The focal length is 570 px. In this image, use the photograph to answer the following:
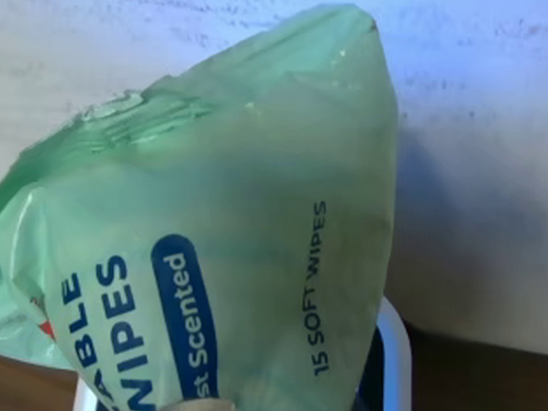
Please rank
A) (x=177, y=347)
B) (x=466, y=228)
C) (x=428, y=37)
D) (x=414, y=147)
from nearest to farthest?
(x=177, y=347)
(x=428, y=37)
(x=414, y=147)
(x=466, y=228)

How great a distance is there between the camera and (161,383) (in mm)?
68

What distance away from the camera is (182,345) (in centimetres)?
6.9

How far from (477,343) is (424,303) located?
35 mm

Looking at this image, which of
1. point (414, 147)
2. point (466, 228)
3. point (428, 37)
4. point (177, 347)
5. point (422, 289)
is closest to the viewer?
point (177, 347)

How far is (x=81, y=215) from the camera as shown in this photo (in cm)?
7.2

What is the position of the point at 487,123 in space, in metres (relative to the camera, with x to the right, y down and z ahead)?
(0.059, -0.023, 0.162)

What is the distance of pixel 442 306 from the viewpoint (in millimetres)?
235

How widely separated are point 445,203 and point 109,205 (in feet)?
0.459

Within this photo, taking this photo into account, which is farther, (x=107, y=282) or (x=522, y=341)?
(x=522, y=341)

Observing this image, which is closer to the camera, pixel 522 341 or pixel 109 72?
pixel 109 72

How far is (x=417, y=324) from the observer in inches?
9.81

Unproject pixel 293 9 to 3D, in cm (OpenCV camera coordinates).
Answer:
(0.5, -5.0, 14.8)

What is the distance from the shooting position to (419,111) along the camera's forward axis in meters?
0.163

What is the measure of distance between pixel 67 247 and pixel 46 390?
18.7 cm

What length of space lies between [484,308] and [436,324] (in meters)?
0.023

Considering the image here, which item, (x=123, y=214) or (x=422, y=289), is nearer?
(x=123, y=214)

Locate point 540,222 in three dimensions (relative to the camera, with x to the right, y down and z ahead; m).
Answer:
(0.085, 0.006, 0.186)

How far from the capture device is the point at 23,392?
0.228 meters

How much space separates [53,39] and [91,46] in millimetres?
13

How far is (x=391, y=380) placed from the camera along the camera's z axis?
5.48 inches

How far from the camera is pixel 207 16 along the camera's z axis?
15.5cm
